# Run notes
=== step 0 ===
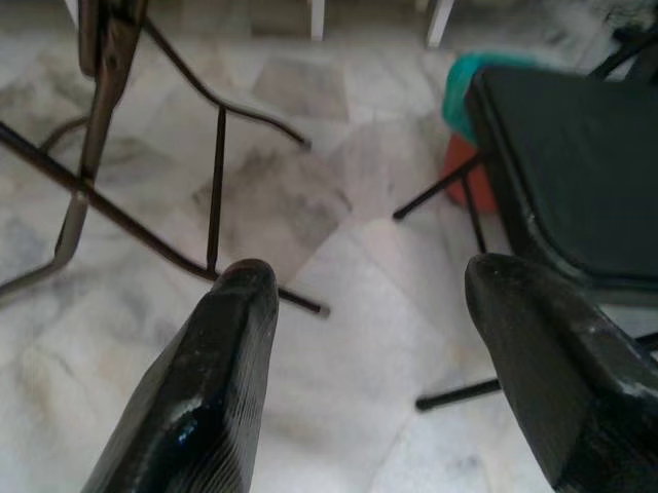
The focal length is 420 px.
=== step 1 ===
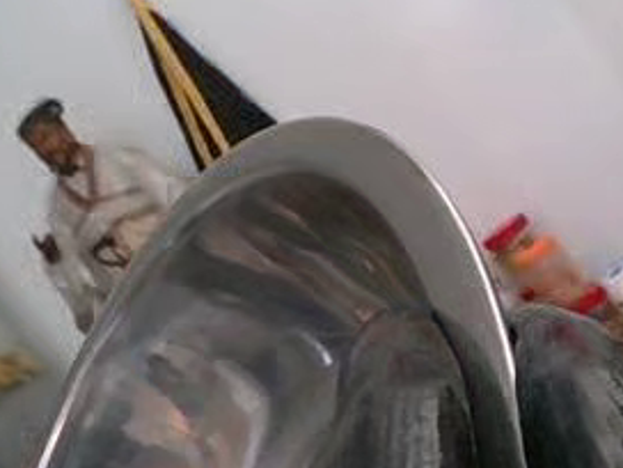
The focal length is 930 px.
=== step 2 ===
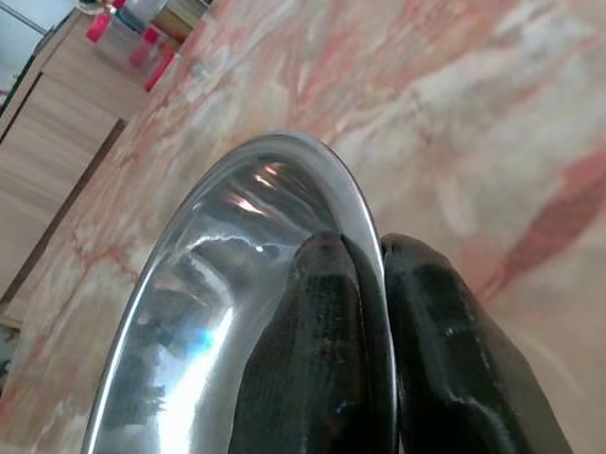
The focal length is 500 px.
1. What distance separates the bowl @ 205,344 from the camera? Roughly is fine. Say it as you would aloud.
nineteen centimetres
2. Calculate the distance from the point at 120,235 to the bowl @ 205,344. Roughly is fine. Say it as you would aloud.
thirty-seven centimetres
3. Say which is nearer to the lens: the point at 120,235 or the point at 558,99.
the point at 558,99
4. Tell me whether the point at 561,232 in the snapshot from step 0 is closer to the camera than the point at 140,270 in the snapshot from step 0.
yes
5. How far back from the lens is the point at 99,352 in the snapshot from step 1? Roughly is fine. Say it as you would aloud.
twenty-one centimetres
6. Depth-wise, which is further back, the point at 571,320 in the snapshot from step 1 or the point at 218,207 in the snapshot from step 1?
the point at 218,207 in the snapshot from step 1
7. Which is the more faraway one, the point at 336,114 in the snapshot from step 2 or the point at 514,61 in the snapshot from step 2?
the point at 336,114 in the snapshot from step 2
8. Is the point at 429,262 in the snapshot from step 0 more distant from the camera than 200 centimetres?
no
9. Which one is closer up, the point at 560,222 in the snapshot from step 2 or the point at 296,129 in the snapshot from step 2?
the point at 560,222 in the snapshot from step 2
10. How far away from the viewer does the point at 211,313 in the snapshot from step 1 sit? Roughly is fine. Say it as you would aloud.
twenty centimetres
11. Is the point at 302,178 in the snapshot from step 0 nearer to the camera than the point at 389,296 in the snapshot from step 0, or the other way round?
the point at 389,296 in the snapshot from step 0
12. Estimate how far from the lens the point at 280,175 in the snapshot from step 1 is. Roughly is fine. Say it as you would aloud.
sixteen centimetres
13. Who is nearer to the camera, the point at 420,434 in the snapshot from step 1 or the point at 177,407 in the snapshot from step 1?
the point at 420,434 in the snapshot from step 1
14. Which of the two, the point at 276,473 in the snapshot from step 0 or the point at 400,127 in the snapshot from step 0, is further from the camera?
the point at 400,127 in the snapshot from step 0
